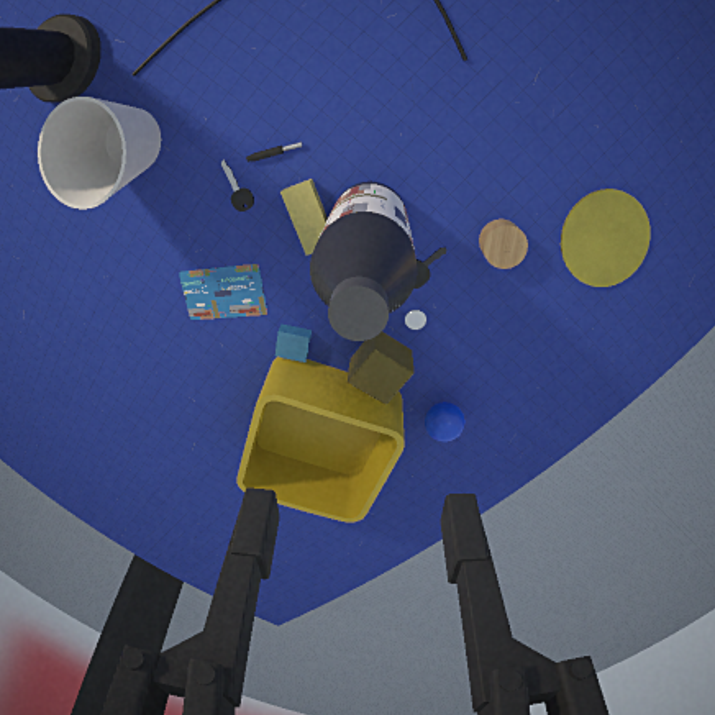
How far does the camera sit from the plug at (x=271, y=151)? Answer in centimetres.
37.0cm
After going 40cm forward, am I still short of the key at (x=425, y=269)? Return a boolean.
false
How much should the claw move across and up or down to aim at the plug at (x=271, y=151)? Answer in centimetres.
8.3cm to the left, then 5.0cm up
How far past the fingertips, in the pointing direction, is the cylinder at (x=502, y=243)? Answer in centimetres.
29.8cm
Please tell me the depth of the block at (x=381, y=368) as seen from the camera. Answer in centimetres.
42.2cm
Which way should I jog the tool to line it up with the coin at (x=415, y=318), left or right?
right
